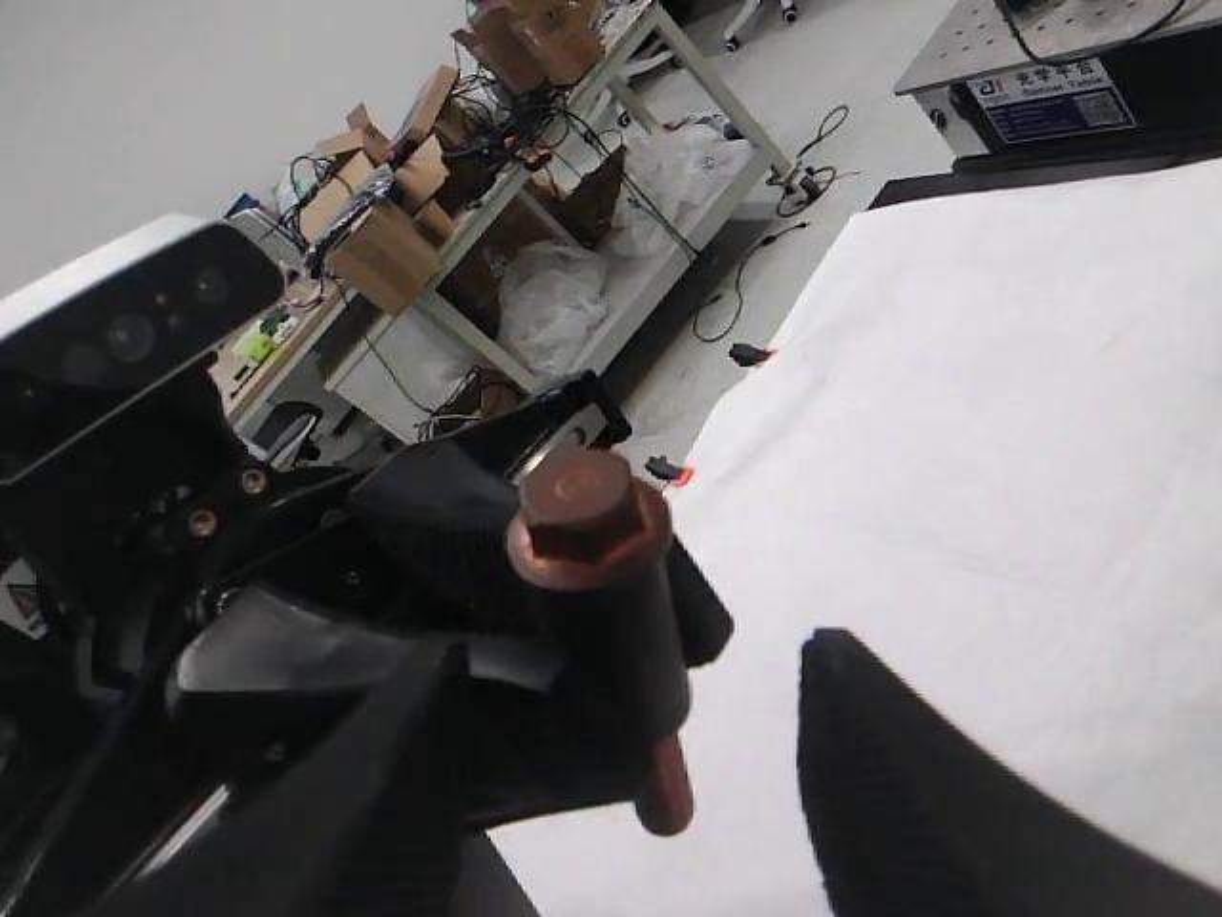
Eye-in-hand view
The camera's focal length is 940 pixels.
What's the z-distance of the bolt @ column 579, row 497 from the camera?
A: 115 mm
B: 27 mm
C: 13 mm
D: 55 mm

A

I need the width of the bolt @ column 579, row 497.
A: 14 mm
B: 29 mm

A

